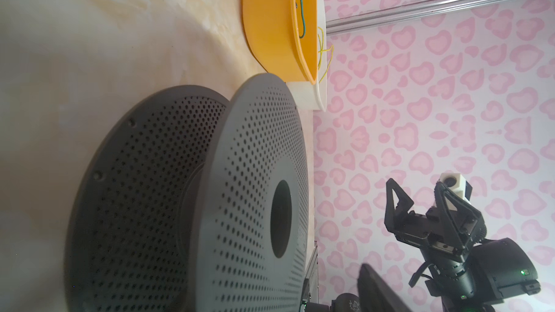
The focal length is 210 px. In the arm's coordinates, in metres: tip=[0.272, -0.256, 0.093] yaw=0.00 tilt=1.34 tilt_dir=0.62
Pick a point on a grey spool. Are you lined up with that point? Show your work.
Grey spool: pixel (249, 228)
Going straight down, the gripper lands at: (246, 272)
Error right in the image ≈ 0.001 m
Error up in the image ≈ 0.019 m
Image right, in the arm's axes = (cos(yaw), sin(yaw)) = (cos(0.00), sin(0.00)) = (1.000, 0.000)
Image up, in the arm's axes = (-sin(yaw), cos(yaw)) = (0.000, 1.000)
Move = error right × image right + error up × image up = 0.001 × (1.000, 0.000) + 0.019 × (0.000, 1.000) = (0.001, 0.019) m
Target = tip + move = (0.272, -0.256) + (0.001, 0.019) = (0.273, -0.237) m
Length of the move = √(0.001² + 0.019²) = 0.019 m
Lined up (within 0.02 m)? 0.019 < 0.02, so yes
